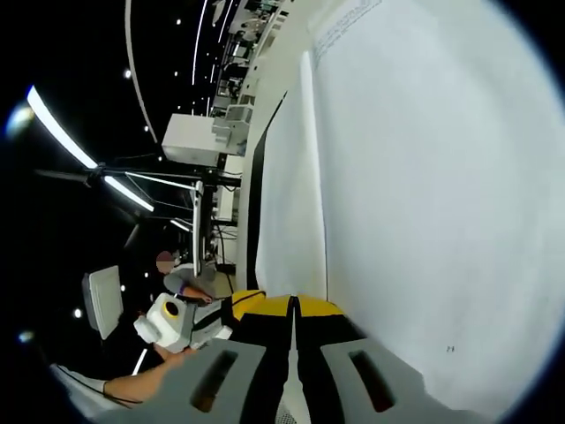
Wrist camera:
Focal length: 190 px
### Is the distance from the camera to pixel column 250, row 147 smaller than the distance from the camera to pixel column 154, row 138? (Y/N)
Y

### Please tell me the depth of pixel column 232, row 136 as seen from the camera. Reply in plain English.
Its depth is about 3.54 metres.

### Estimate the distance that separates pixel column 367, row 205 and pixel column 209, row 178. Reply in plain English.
Just about 0.56 metres.

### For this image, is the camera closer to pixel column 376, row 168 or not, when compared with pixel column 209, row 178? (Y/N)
Y

